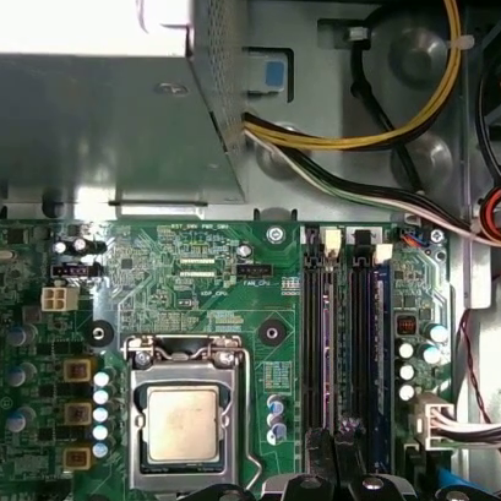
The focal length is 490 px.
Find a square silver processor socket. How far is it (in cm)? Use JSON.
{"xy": [183, 413], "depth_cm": 20.5}
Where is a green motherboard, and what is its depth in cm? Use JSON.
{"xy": [60, 330], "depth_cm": 21.0}
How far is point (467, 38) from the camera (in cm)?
17.6
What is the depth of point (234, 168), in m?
0.159
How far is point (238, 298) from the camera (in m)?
0.215
